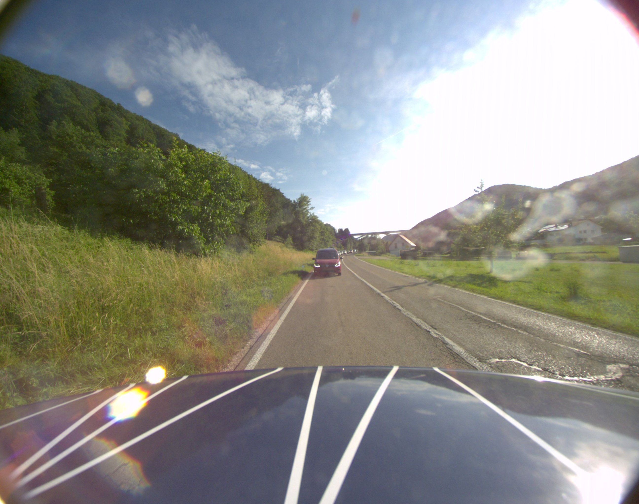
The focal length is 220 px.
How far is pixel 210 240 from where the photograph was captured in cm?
1184

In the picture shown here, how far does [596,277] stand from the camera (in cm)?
1409

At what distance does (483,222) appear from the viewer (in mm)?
16529

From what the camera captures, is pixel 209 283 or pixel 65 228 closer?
pixel 209 283

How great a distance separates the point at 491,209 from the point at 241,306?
18979 millimetres

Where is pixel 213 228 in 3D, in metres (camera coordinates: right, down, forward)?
(-5.77, -1.43, 12.12)

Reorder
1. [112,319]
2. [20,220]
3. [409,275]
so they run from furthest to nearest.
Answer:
1. [409,275]
2. [20,220]
3. [112,319]

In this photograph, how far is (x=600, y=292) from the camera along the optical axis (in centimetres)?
967

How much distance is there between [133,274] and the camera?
647 cm

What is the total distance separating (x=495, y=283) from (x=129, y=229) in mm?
17527

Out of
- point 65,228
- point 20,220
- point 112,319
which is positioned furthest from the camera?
point 65,228

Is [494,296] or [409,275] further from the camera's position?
[409,275]

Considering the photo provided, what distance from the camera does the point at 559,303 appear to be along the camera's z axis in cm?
740

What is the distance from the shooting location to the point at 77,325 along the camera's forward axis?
347cm

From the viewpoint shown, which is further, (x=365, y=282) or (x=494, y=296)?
(x=365, y=282)

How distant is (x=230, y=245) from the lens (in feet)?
56.4

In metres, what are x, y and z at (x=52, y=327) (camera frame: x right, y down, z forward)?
(-3.71, 1.01, 3.10)

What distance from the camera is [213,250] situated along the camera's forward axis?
12442 millimetres

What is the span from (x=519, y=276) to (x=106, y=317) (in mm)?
20122

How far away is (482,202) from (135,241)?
21.8 m

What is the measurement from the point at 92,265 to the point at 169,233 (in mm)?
5113

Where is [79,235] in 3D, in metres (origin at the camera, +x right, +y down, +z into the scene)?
(-7.53, -0.60, 7.01)

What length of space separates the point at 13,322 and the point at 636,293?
775 inches
